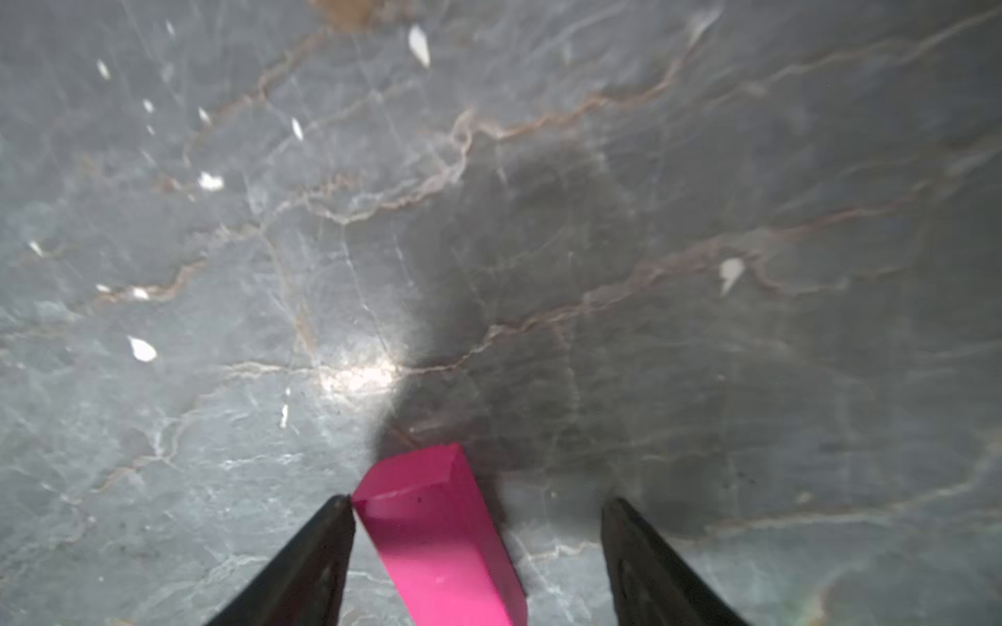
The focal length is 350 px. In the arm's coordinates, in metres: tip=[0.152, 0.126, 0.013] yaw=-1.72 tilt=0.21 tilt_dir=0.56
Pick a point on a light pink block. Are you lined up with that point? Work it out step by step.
Light pink block: pixel (419, 501)
Going straight down, the gripper lands at: (484, 513)
Gap right in the image ≈ -0.015 m
Gap up in the image ≈ 0.011 m
Image right, in the arm's axes = (cos(yaw), sin(yaw)) = (cos(-1.72), sin(-1.72)) = (-0.149, -0.989)
Image up, in the arm's axes = (-sin(yaw), cos(yaw)) = (0.989, -0.149)
Move = gap right × image right + gap up × image up = -0.015 × (-0.149, -0.989) + 0.011 × (0.989, -0.149) = (0.013, 0.013) m
Target = tip + move = (0.152, 0.126) + (0.013, 0.013) = (0.165, 0.139) m
Length of the move = √(0.013² + 0.013²) = 0.018 m
Lined up (within 0.02 m)? 0.018 < 0.02, so yes
